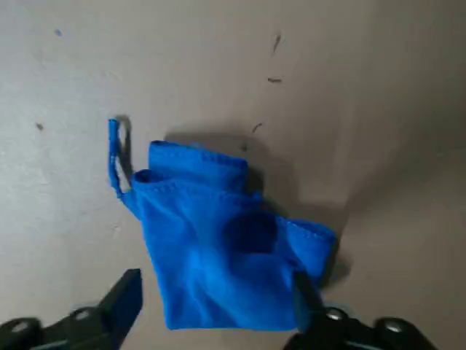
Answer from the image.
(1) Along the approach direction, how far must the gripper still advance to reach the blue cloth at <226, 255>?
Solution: 0.5 cm.
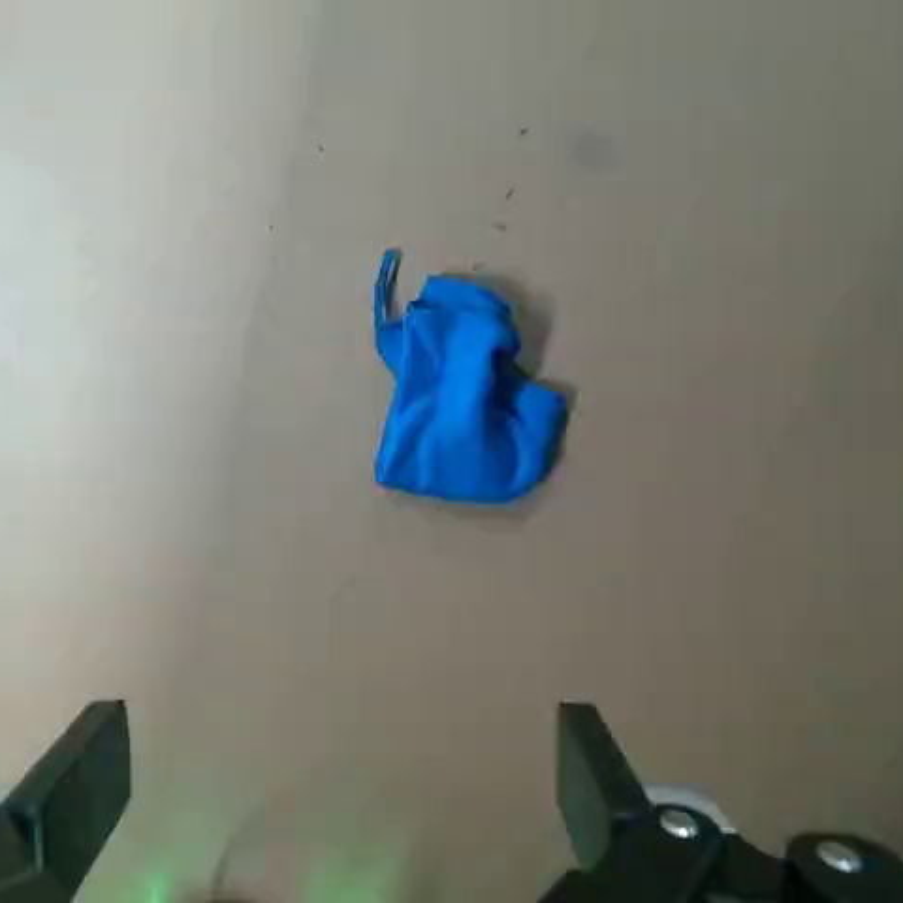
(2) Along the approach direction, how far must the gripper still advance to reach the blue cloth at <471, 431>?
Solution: 31.2 cm.
